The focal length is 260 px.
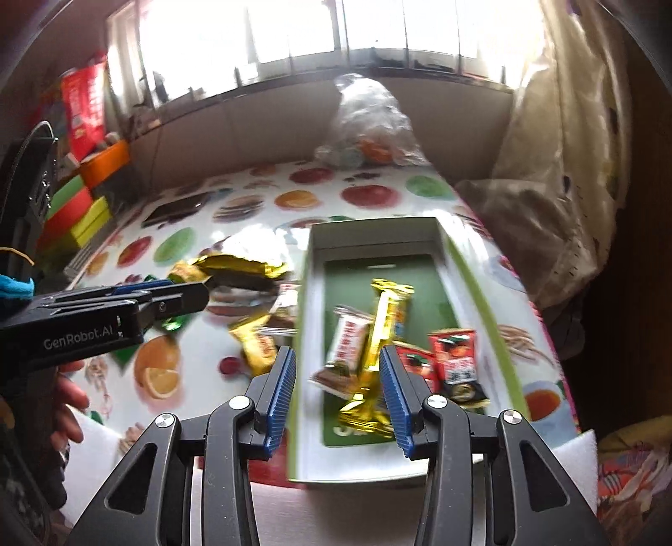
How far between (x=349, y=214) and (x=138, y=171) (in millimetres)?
694

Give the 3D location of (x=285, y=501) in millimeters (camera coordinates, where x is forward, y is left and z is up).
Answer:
(122, 32, -140)

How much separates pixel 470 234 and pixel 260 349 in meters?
0.280

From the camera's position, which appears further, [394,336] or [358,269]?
[358,269]

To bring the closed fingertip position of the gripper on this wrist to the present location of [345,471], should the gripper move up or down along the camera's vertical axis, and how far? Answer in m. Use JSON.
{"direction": "down", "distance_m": 0.084}

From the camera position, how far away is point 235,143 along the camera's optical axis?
562 mm

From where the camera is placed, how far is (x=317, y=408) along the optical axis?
171 millimetres

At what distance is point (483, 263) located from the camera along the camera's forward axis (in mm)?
255

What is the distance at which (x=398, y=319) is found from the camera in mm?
198

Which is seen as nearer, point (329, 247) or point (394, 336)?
point (394, 336)

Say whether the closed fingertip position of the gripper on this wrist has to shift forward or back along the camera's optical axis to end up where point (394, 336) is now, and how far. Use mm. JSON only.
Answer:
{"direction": "forward", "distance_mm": 59}

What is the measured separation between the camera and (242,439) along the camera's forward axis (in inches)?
2.50

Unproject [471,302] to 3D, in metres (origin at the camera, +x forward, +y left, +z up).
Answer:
(0.204, -0.119, -0.014)

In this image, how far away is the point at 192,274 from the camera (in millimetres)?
276

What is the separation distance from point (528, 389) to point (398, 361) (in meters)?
0.147

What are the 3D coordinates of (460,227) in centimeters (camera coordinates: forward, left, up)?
(30.8, -16.7, 7.7)

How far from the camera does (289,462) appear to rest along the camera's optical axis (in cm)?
12.3

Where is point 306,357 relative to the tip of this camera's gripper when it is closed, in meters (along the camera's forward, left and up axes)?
(0.071, 0.024, -0.020)

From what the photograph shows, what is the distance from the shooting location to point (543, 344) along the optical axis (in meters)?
0.176

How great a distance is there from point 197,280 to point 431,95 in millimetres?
636

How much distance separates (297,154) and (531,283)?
0.631 m

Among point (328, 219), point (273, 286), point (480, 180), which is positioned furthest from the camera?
point (480, 180)

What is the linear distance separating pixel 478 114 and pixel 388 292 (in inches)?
24.16

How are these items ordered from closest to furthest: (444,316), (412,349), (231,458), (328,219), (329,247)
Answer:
(231,458) < (412,349) < (444,316) < (329,247) < (328,219)

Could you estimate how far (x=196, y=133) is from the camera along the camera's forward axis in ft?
1.746

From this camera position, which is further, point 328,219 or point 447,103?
point 447,103

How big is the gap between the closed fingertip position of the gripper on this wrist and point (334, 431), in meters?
0.070
